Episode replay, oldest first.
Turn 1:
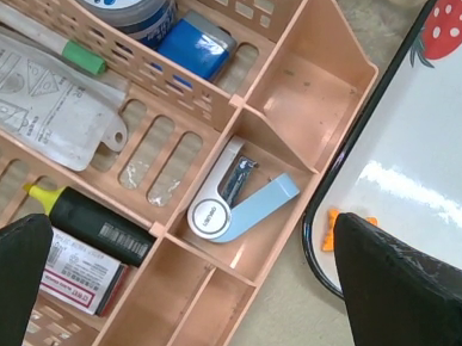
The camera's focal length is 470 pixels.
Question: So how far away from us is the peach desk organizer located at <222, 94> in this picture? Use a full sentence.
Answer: The estimated depth of the peach desk organizer located at <222, 94> from the camera is 25.0 cm.

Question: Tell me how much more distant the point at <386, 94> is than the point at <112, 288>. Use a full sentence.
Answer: The extra depth of the point at <386, 94> over the point at <112, 288> is 4.5 cm.

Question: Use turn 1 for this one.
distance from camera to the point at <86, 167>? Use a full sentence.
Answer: The image puts the point at <86, 167> at a depth of 32.3 cm.

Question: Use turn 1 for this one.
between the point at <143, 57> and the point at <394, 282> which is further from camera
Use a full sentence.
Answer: Out of the point at <143, 57> and the point at <394, 282>, the one further from the camera is the point at <143, 57>.

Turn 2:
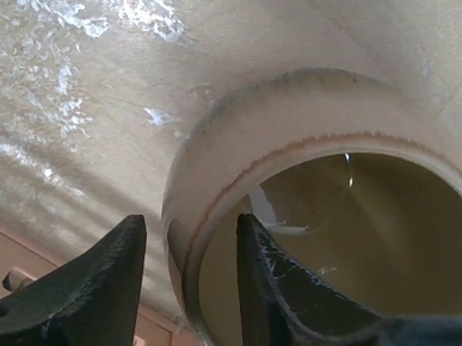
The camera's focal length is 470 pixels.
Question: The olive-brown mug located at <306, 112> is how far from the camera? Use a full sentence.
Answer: From the viewpoint of this photo, the olive-brown mug located at <306, 112> is 12.2 cm away.

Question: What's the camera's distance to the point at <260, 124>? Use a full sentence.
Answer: Judging by eye, the point at <260, 124> is 12.4 cm from the camera.

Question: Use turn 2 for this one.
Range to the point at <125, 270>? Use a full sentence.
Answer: From where the picture was taken, the point at <125, 270> is about 11.2 cm away.

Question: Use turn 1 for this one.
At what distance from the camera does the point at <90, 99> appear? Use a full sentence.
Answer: The range from the camera to the point at <90, 99> is 31.6 cm.

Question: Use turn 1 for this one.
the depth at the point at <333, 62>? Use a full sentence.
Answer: Relative to the camera, the point at <333, 62> sits at a depth of 32.9 cm.

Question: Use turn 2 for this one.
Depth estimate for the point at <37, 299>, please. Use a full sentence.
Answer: Along the camera's viewing axis, the point at <37, 299> is 8.1 cm out.

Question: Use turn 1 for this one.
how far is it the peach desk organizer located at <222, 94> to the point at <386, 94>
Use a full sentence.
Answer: Going straight from the peach desk organizer located at <222, 94> to the point at <386, 94> covers 15.3 cm.

